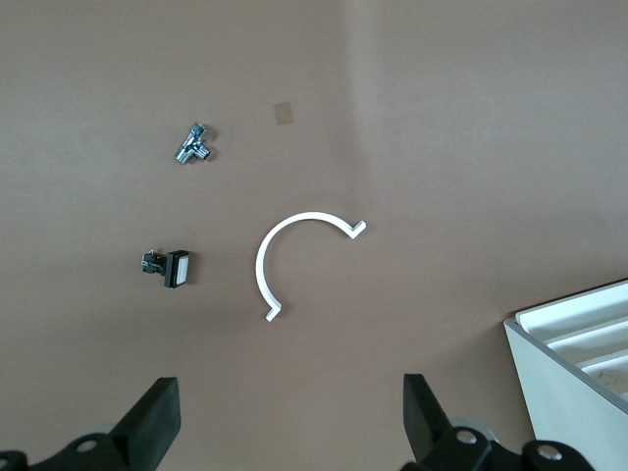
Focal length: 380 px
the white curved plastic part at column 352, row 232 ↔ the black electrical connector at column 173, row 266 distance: 256 millimetres
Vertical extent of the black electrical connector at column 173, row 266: 29 millimetres
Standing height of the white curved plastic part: 17 millimetres
